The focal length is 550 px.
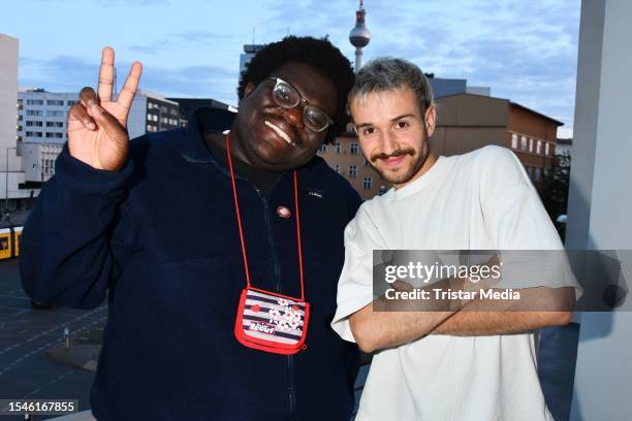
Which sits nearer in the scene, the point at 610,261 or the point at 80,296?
the point at 80,296

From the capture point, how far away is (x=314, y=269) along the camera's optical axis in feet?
8.46

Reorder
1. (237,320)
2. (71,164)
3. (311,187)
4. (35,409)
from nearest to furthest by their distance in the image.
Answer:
1. (71,164)
2. (237,320)
3. (311,187)
4. (35,409)

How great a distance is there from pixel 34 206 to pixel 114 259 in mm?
388

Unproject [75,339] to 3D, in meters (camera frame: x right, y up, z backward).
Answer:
(-9.76, -5.27, -22.48)

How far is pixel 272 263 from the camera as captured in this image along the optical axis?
97.4 inches

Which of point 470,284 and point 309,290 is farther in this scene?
point 309,290

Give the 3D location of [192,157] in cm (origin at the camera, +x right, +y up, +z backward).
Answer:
(-57, 24, -254)

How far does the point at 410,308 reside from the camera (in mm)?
2055

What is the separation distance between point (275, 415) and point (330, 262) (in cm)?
74

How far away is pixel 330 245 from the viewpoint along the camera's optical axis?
2.70 metres

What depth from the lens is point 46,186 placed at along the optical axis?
202cm

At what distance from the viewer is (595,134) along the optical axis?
3.47m

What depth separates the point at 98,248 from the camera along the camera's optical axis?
205cm

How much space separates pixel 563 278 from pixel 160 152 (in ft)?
5.79

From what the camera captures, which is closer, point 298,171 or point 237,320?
point 237,320

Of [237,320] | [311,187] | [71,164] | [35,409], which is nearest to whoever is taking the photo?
[71,164]

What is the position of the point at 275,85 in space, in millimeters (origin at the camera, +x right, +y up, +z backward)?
(-203, 623, -2746)

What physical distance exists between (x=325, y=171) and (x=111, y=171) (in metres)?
1.36

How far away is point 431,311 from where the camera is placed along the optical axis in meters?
2.01

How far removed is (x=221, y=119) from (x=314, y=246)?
0.94 m

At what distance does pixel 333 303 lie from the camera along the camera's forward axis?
2.58m

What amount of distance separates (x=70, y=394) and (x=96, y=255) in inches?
744
